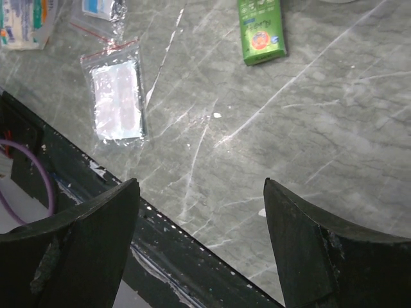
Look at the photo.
the green box at x=260, y=29 observed depth: 21 centimetres.
pixel x=248, y=283 distance from lens: 26 centimetres.
Euclidean distance pixel x=285, y=106 to pixel x=305, y=81: 3 centimetres.
distance from pixel x=122, y=85 to the green box at x=260, y=29: 17 centimetres.
pixel x=285, y=106 camera range: 23 centimetres.
est. distance pixel x=120, y=61 to pixel x=341, y=208: 28 centimetres.
depth of pixel x=122, y=85: 29 centimetres.
